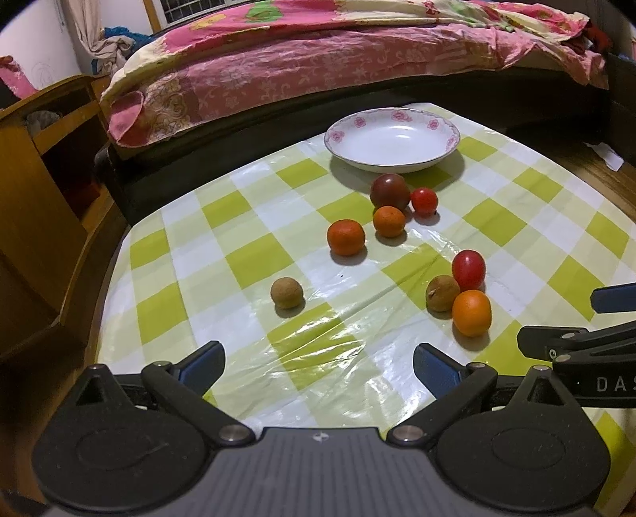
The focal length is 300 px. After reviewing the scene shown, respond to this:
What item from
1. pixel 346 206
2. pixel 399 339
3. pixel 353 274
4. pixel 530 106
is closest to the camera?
pixel 399 339

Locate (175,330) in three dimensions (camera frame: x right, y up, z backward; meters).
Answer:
(-0.131, -0.050, -0.243)

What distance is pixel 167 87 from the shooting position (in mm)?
334

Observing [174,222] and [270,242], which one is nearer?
[270,242]

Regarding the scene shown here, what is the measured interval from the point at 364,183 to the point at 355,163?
0.104 feet

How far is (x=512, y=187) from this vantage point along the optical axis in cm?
29.3

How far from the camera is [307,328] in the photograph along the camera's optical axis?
0.227 metres

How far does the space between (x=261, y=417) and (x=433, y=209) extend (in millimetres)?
243

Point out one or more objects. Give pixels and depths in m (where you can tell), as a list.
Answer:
- green-checked tablecloth (247, 263): 0.287 m
- small red tomato (424, 201): 0.276 m
- wooden cabinet (44, 167)
- pink quilt (338, 60): 0.388 m
- dark plum (390, 192): 0.278 m
- brown longan (286, 292): 0.232 m

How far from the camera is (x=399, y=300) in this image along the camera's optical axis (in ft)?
0.760

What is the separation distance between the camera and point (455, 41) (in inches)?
16.20

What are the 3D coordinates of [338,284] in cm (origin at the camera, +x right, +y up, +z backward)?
(1.5, -0.7, -25.2)

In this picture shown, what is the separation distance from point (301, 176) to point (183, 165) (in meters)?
0.187

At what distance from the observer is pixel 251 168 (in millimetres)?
408

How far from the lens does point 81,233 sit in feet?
2.217

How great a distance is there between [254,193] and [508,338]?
325mm

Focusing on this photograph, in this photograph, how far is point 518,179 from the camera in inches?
11.84

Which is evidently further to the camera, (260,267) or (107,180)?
(107,180)
